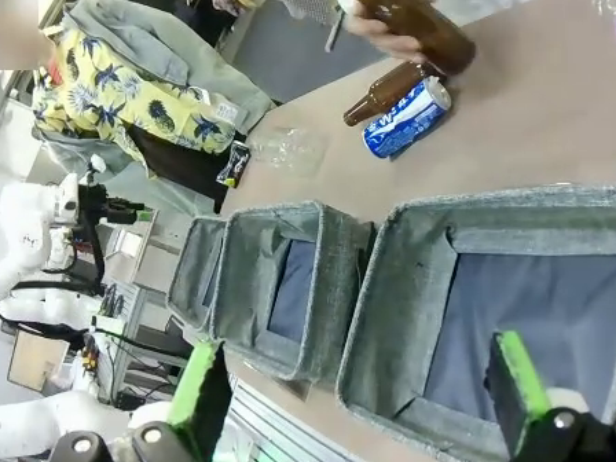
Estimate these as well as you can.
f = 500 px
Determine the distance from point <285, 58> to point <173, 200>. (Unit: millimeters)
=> The distance separating point <285, 58> and point <173, 200> is roughly 3089 mm.
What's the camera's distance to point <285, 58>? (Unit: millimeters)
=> From the lens, point <285, 58> is about 4212 mm away.
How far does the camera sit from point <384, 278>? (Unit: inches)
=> The depth of point <384, 278> is 20.1 in.
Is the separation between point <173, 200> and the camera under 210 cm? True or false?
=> True.
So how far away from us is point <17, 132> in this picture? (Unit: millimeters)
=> The range from the camera to point <17, 132> is 5682 mm.
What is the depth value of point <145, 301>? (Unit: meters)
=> Seen from the camera, point <145, 301> lies at a depth of 2.557 m.
